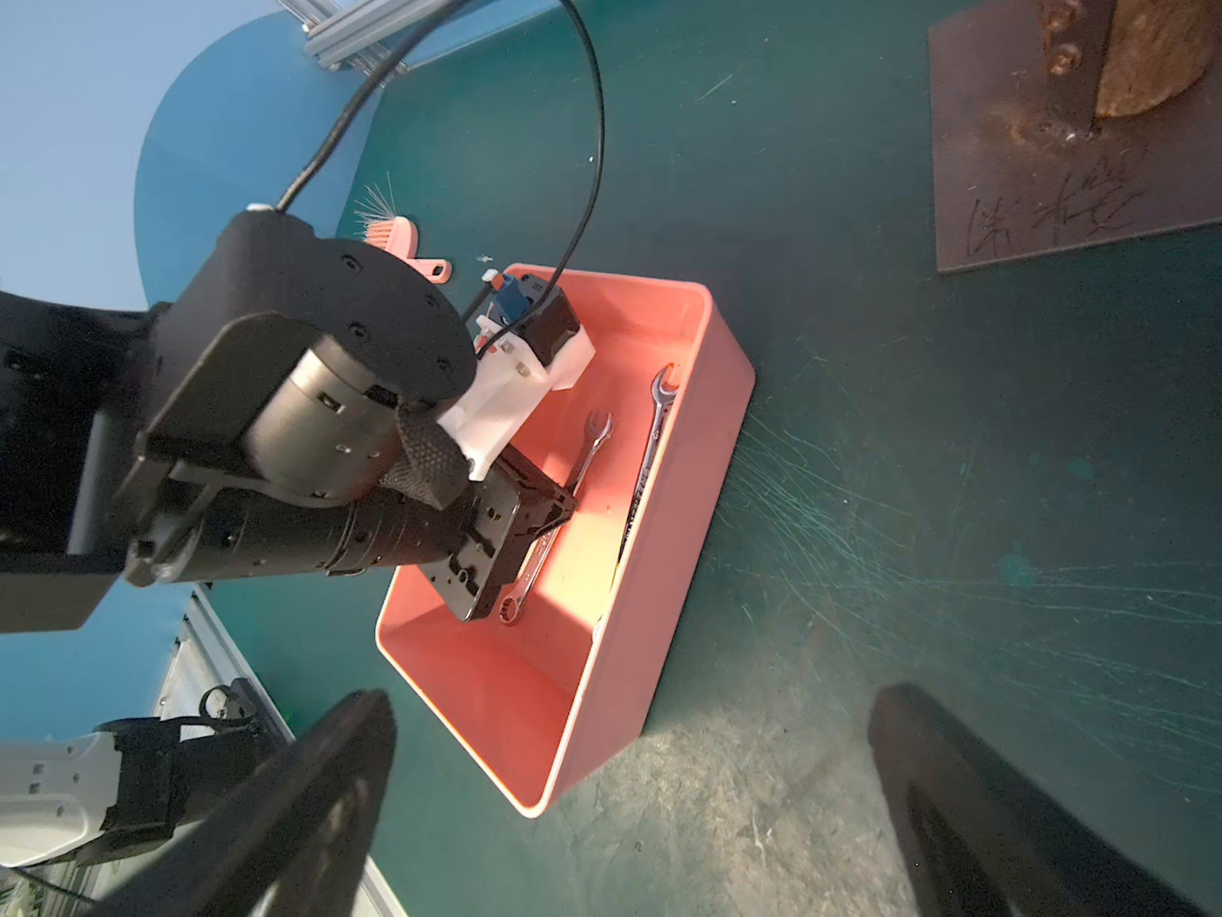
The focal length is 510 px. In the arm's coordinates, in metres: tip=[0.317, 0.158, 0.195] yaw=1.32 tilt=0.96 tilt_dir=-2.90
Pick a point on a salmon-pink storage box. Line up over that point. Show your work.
Salmon-pink storage box: at (540, 692)
Where the gripper would land: (838, 680)
Gap right in the picture: about -0.170 m
Gap up in the picture: about -0.013 m
Picture right, in the arm's axes = (cos(yaw), sin(yaw)) = (cos(1.32), sin(1.32)) = (0.248, 0.969)
Picture up, in the arm's axes = (-sin(yaw), cos(yaw)) = (-0.969, 0.248)
Move = gap right * picture right + gap up * picture up = -0.170 * (0.248, 0.969) + (-0.013) * (-0.969, 0.248) = (-0.030, -0.168) m
New position = tip + move = (0.317, 0.158) + (-0.030, -0.168) = (0.287, -0.010) m
Length of the move = sqrt((-0.030)^2 + (-0.168)^2) = 0.171 m
Already lined up (within 0.02 m)? 0.171 >= 0.02, so no
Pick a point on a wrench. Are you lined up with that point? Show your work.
Wrench: at (601, 422)
Where the gripper would land: (838, 680)
Gap right in the picture: about -0.136 m
Gap up in the picture: about 0.149 m
Picture right, in the arm's axes = (cos(yaw), sin(yaw)) = (cos(1.32), sin(1.32)) = (0.248, 0.969)
Picture up, in the arm's axes = (-sin(yaw), cos(yaw)) = (-0.969, 0.248)
Move = gap right * picture right + gap up * picture up = -0.136 * (0.248, 0.969) + 0.149 * (-0.969, 0.248) = (-0.178, -0.095) m
New position = tip + move = (0.317, 0.158) + (-0.178, -0.095) = (0.139, 0.063) m
Length of the move = sqrt((-0.178)^2 + (-0.095)^2) = 0.202 m
Lined up (within 0.02 m)? 0.202 >= 0.02, so no
